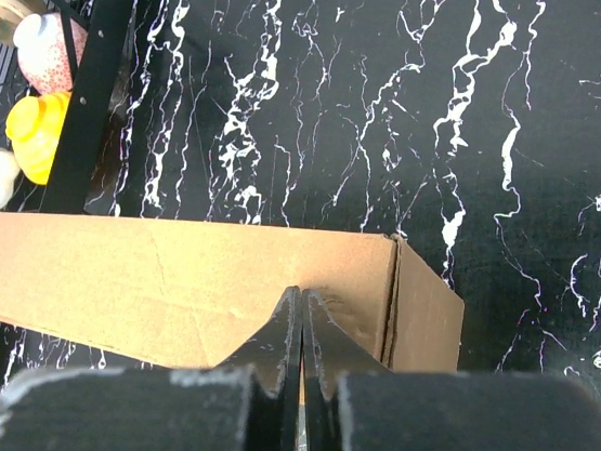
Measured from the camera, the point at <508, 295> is 28.3 centimeters away.
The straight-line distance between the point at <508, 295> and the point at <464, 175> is 9.4 centimeters.
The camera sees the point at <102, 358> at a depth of 44.0 centimeters.
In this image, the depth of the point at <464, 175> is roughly 32.0 centimeters.
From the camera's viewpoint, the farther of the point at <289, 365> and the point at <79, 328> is the point at <79, 328>.
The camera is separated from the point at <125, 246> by 20.6 centimeters.
